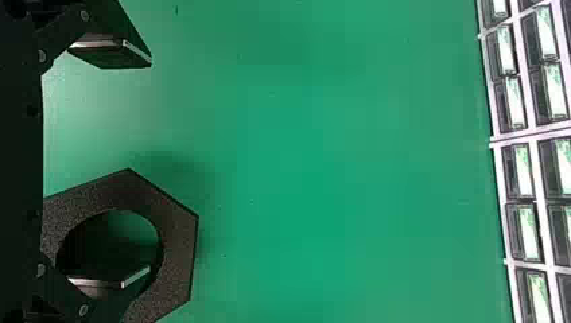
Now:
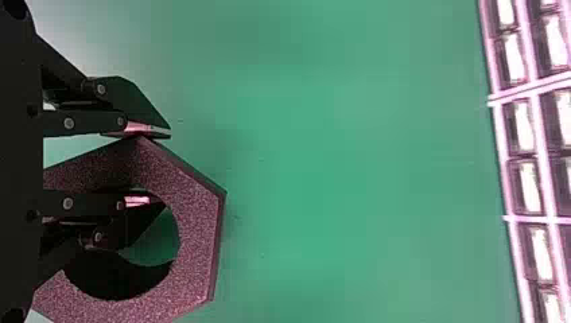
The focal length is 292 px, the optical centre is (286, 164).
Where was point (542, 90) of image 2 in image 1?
[540, 137]
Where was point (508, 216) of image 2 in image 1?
[507, 259]
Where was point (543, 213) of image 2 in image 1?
[542, 260]
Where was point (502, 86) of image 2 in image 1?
[503, 129]
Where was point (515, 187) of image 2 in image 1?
[513, 231]
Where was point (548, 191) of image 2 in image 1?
[547, 238]
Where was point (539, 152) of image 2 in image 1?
[537, 198]
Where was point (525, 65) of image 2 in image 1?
[525, 110]
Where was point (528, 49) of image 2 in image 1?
[527, 95]
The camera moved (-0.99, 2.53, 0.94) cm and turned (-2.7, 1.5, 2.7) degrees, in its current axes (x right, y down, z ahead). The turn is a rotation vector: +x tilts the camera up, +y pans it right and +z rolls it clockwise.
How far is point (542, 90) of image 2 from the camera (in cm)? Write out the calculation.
In image 1: (540, 137)
Lens distortion: small
With the camera's turn undone = (540, 137) rotated by (2.7, -1.5, -2.7) degrees = (527, 112)
Shift in y = 112 - 90 = 22 px
Pixels from centre = 112 - 164 = -52 px
Depth = (focal length * move down - pixels from centre * move ahead) / shift = (292 * 2.53 - (-52) * 0.94) / 22 = (738.76 - (-48.88)) / 22 = 787.64 / 22 = 35.8 cm
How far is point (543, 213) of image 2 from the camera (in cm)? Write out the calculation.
In image 1: (542, 260)
Lens distortion: small
With the camera's turn undone = (542, 260) rotated by (2.7, -1.5, -2.7) degrees = (529, 232)
Shift in y = 232 - 213 = 19 px
Pixels from centre = 232 - 164 = 68 px
Depth = (focal length * move down - pixels from centre * move ahead) / shift = (292 * 2.53 - 68 * 0.94) / 19 = (738.76 - 63.92) / 19 = 674.84 / 19 = 35.5 cm
